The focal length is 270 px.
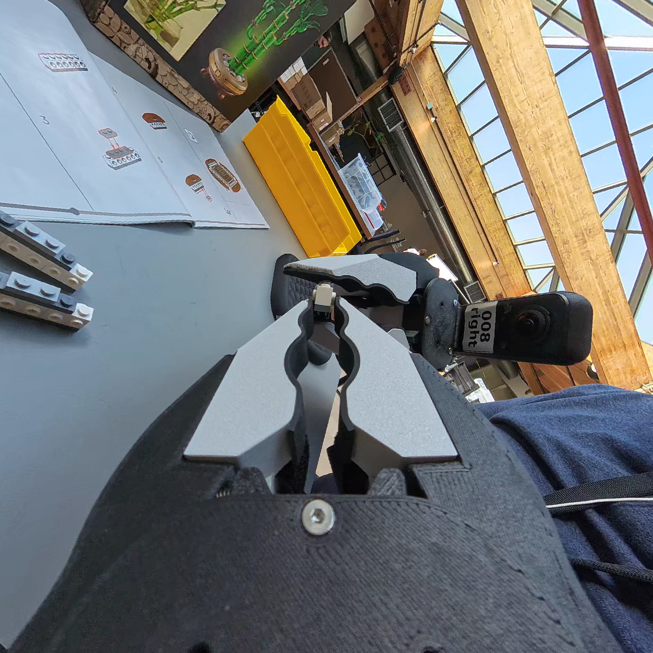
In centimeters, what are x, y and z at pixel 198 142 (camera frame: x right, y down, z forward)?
(-17.1, -24.6, 36.6)

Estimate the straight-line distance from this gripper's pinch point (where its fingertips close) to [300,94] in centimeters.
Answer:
456.8

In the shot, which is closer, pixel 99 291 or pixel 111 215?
pixel 99 291

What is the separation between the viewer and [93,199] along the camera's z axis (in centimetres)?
18.5

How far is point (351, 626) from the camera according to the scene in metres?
0.039

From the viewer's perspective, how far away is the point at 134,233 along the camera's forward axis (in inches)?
8.03

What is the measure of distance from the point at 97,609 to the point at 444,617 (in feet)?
0.166

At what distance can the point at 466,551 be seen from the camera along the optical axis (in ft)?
0.150

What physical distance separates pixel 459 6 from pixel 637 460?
5.188 m

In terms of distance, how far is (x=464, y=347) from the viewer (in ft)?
0.740

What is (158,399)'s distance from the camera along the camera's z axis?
164 millimetres

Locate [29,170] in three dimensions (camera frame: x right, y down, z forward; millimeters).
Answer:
(-170, -89, 157)

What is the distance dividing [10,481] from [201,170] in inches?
13.54

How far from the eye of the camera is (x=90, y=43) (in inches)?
10.22

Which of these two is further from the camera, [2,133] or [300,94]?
[300,94]

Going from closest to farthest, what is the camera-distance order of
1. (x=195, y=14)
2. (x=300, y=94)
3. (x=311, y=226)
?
(x=195, y=14) → (x=311, y=226) → (x=300, y=94)

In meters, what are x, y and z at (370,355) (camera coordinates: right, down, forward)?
(0.015, 0.010, 0.095)

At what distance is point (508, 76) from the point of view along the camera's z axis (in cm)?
336.4

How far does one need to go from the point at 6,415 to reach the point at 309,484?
0.687 feet

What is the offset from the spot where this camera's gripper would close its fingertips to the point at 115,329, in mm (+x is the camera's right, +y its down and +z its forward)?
(-123, 16, 7)

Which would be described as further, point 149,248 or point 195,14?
point 195,14

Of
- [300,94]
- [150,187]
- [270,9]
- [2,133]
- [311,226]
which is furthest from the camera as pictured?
[300,94]

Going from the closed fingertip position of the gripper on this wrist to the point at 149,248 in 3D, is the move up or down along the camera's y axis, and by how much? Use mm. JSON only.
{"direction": "up", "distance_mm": 45}

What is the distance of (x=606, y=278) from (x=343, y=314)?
5.633 m

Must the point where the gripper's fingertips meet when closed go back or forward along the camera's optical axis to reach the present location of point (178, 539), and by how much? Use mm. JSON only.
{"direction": "back", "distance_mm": 105}

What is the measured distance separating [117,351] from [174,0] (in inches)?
14.98

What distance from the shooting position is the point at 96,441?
12.8cm
